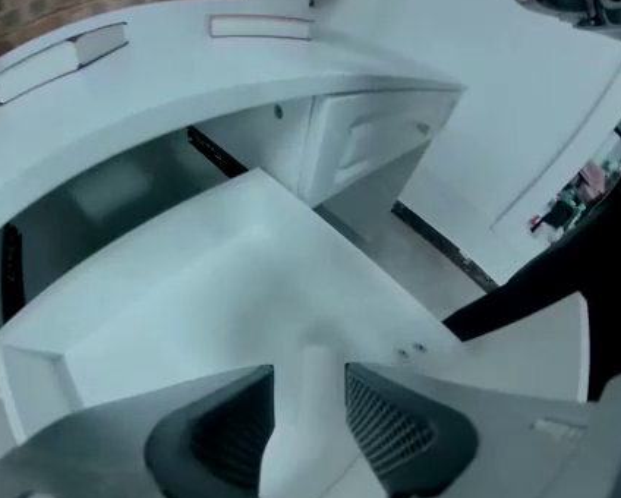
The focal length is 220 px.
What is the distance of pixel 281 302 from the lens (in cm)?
23.5

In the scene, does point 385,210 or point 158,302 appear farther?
point 385,210

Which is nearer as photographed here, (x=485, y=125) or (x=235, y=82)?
(x=235, y=82)

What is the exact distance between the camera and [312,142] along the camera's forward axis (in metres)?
0.196

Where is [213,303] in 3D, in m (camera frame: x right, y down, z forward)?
(-0.102, 0.058, 0.218)

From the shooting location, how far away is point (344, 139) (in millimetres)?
221

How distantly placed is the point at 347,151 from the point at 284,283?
0.551ft

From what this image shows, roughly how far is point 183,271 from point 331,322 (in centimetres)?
17.5

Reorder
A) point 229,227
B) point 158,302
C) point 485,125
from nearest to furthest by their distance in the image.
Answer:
point 158,302 → point 229,227 → point 485,125

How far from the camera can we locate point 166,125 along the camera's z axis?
3.38 inches

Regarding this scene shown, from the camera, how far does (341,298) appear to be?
0.236m

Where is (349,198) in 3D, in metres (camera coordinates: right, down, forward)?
(0.168, -0.218, 0.934)

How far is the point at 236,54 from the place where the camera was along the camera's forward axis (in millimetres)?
153

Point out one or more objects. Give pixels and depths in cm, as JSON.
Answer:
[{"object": "white desk drawer", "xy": [196, 290], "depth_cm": 22.1}]

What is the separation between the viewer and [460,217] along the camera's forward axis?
3.028 ft

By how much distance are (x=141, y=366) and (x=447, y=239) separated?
1.235 m

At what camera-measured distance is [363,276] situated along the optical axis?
19.7 cm

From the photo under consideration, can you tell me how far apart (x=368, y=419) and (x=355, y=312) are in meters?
0.151
